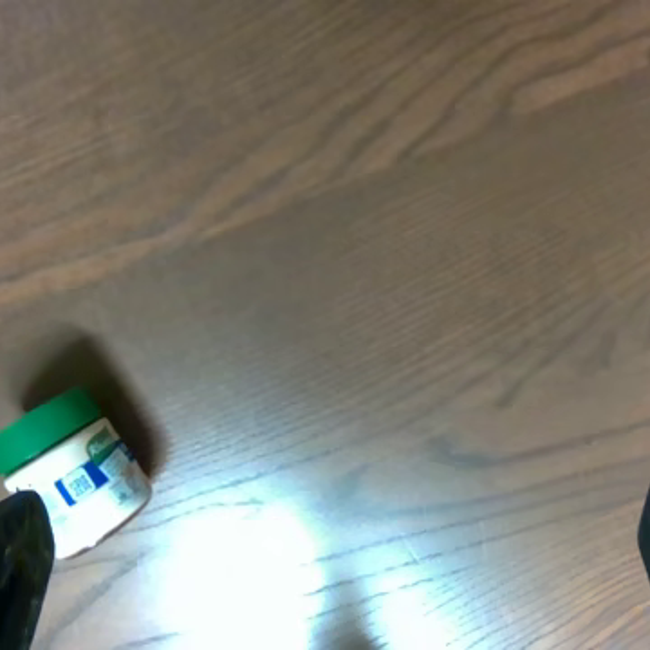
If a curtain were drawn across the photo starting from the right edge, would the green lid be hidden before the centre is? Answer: no
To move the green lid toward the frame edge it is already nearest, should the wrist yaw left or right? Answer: right
